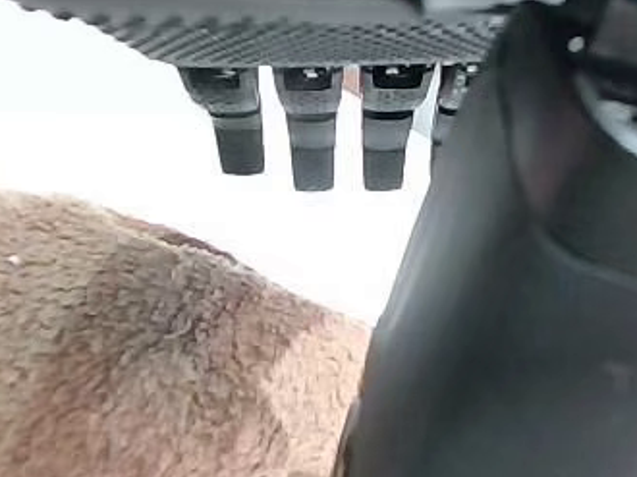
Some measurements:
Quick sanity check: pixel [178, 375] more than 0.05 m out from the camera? Yes
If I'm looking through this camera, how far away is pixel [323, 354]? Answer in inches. Roughly 5.3 in
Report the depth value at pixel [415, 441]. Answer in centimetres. Roughly 7.1 cm
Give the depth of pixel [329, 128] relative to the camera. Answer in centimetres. Roughly 16.5 cm
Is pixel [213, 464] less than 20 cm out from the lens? Yes
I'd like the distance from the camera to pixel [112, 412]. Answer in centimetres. Roughly 11.0 cm
